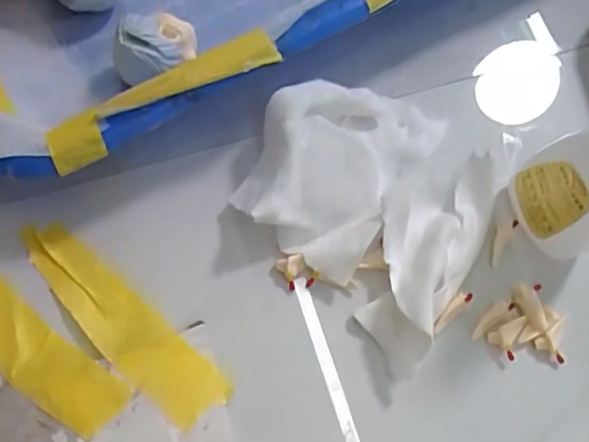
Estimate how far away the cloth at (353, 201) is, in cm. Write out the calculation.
Endpoints: (253, 167), (469, 271)
Real size ≈ 7.8 cm
Size in pixels = √((469 − 253)² + (271 − 167)²) = 240 px
Focal length ≈ 560 px
Distance from the camera = focal length × real size ÷ size in pixels = 560 × 7.8 ÷ 240 = 18.2 cm
